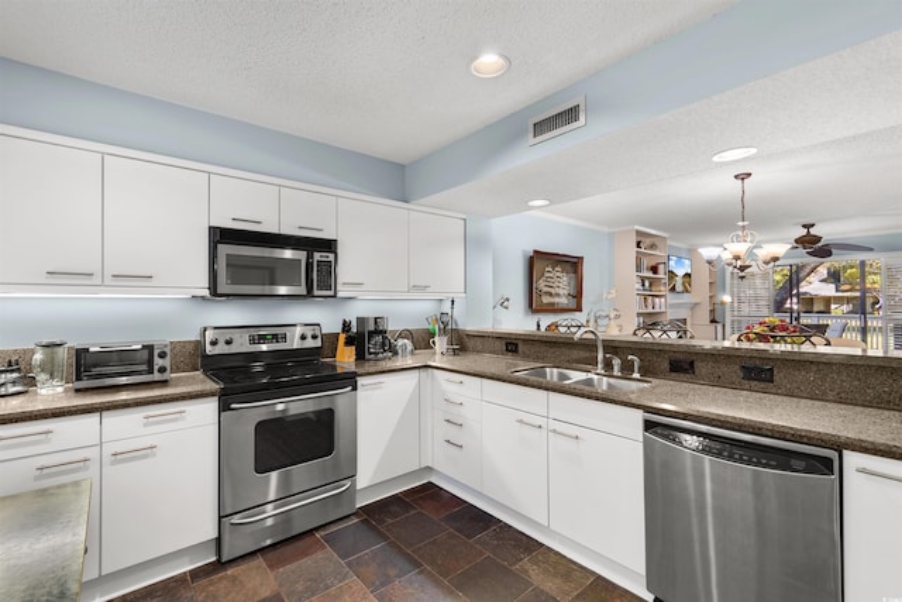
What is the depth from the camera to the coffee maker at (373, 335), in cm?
309.8
